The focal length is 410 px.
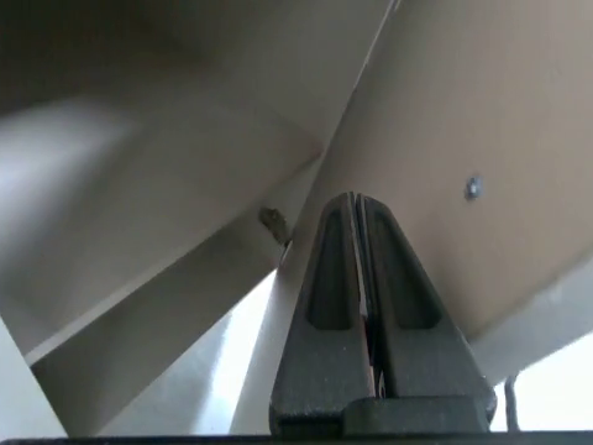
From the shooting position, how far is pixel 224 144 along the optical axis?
1.492ft

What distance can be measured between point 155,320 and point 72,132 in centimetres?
27.5

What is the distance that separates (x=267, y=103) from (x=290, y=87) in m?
0.046

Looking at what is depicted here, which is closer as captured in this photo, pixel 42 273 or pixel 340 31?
pixel 42 273

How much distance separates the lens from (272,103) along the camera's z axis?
0.535 meters

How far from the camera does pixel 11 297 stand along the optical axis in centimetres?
27.6

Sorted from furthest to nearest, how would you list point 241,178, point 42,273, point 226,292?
point 226,292 → point 241,178 → point 42,273

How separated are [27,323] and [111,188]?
13.5 centimetres

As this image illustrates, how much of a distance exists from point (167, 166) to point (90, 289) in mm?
151

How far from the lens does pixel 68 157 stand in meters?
0.373

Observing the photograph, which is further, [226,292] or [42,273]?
[226,292]

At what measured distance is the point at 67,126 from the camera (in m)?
0.400

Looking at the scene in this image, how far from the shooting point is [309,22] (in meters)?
0.453

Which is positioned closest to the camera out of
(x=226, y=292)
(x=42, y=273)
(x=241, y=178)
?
(x=42, y=273)

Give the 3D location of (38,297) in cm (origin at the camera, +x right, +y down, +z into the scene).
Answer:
(-16.9, 5.0, 28.0)

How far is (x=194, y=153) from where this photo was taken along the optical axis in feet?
1.403

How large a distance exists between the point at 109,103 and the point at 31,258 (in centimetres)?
21.0

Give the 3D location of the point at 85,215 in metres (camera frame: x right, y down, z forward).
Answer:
(-0.167, -0.005, 0.336)

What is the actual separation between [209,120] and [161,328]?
0.285 metres

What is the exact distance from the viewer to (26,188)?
1.104ft

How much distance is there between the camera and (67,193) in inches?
13.61

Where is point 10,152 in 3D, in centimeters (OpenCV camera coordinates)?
(-23.9, -5.8, 35.8)
